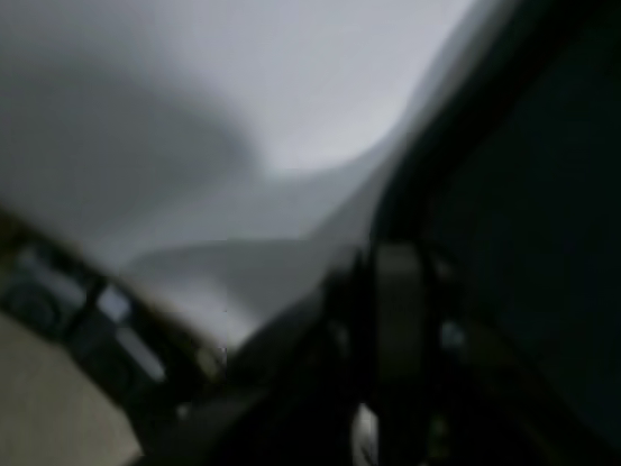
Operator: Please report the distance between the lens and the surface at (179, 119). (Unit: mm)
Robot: 142mm
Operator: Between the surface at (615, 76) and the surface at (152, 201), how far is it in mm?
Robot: 118mm
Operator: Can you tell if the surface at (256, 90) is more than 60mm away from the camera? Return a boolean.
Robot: true
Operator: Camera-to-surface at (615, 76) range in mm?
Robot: 151mm
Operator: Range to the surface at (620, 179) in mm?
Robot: 140mm
